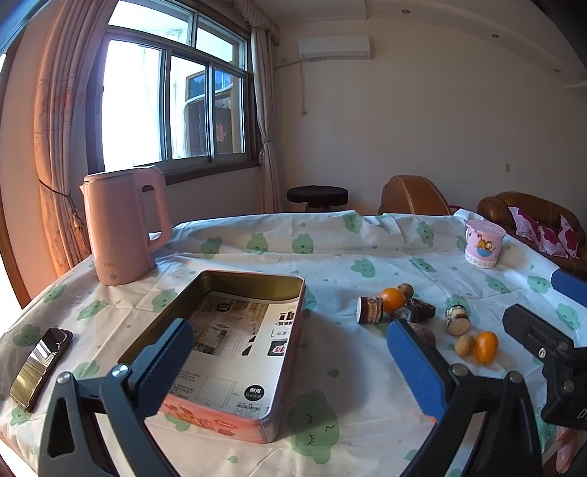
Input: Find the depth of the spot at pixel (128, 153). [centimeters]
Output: 104.9cm, roughly.
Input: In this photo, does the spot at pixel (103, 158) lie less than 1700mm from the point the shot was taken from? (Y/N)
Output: Y
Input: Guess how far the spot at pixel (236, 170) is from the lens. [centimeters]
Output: I'd estimate 202.9cm.
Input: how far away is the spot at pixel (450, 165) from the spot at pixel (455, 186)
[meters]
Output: It comes to 0.246m.
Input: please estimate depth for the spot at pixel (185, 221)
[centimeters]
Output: I'd estimate 147.2cm.
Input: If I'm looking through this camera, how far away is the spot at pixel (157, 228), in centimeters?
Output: It's about 123.0cm away.
